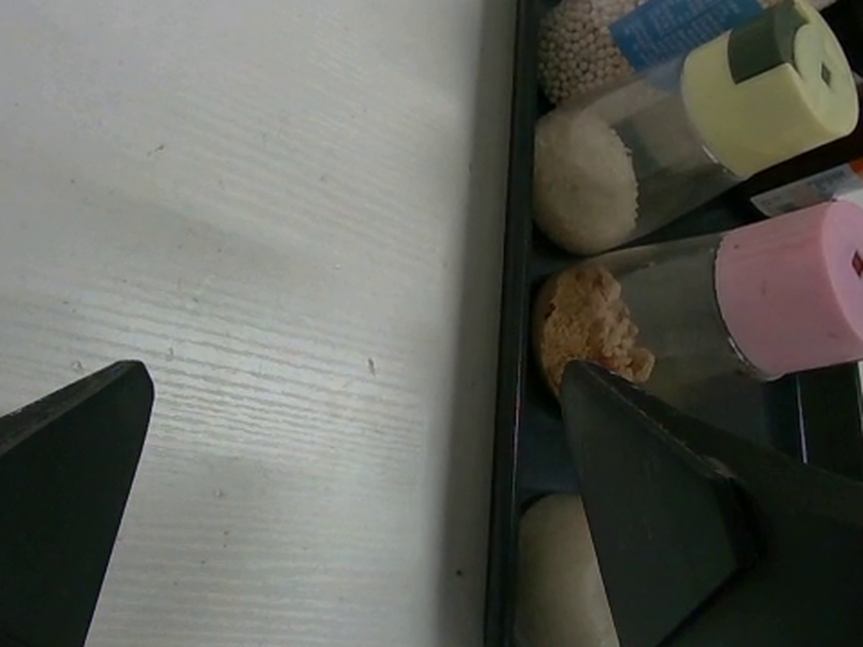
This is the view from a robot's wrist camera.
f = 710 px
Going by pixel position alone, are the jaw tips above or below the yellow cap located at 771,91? In the image, the jaw tips are below the yellow cap located at 771,91.
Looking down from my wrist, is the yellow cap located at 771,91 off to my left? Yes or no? No
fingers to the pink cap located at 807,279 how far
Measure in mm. About 134 mm straight-line.
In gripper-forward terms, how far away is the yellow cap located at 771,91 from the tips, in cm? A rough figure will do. The yellow cap located at 771,91 is 10 cm ahead.
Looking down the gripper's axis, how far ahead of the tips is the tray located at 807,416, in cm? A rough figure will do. 10 cm along the approach axis.
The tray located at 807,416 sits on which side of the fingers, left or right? Pretty sure it's right.
